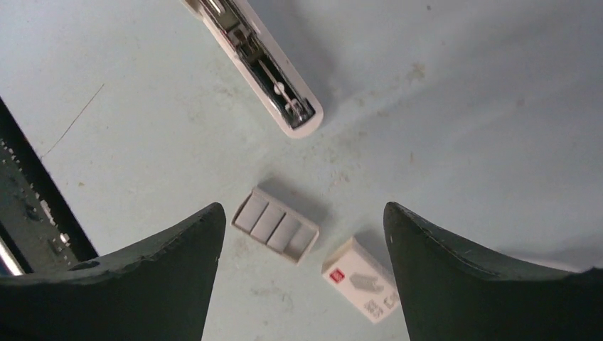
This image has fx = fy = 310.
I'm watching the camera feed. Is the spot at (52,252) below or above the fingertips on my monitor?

below

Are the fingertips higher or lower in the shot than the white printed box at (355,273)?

higher

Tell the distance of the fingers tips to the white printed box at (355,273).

approximately 8.5 centimetres

